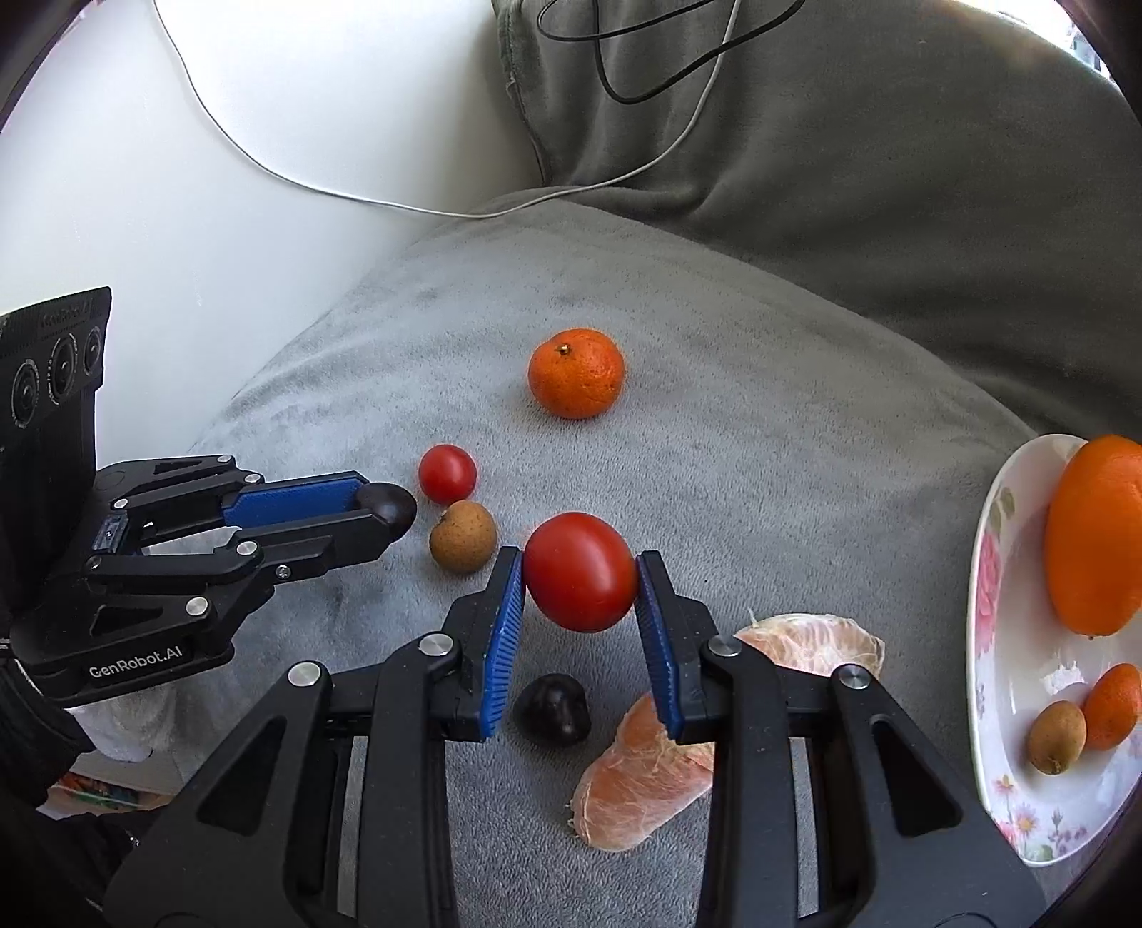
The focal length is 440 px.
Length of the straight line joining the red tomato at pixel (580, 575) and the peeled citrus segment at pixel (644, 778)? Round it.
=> About 6 cm, straight-line.
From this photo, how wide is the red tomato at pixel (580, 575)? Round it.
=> My estimate is 3 cm.
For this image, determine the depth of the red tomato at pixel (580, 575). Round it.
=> Approximately 11 cm.
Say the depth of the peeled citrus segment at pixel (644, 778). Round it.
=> Maybe 10 cm.
